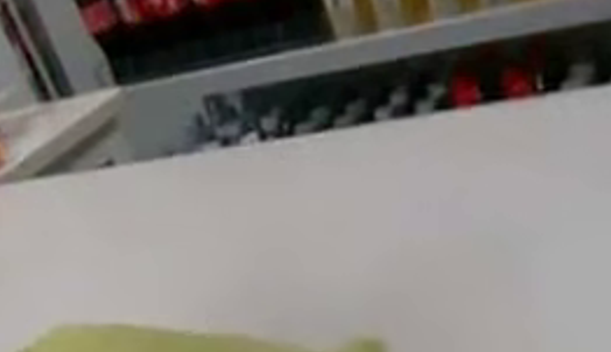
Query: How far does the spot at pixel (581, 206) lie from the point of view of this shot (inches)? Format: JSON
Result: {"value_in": 15.8}
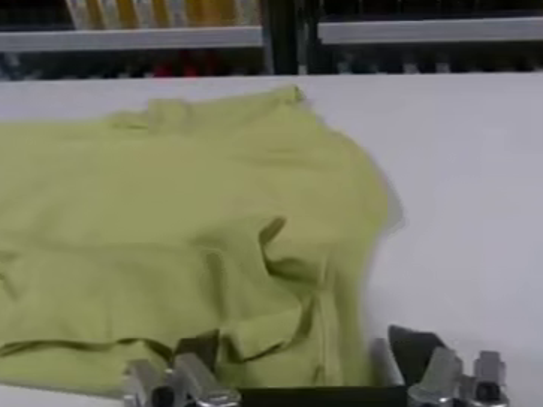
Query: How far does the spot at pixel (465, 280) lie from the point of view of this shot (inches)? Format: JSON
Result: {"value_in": 10.6}
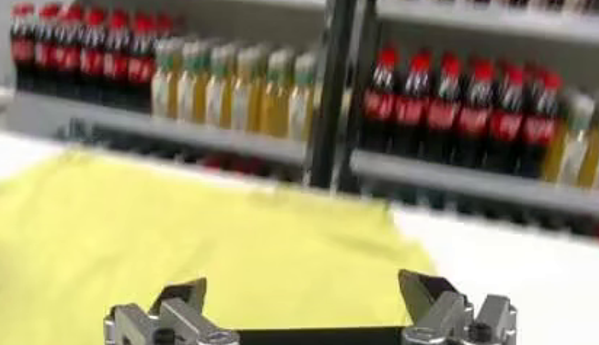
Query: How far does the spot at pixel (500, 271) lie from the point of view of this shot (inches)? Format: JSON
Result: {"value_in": 15.9}
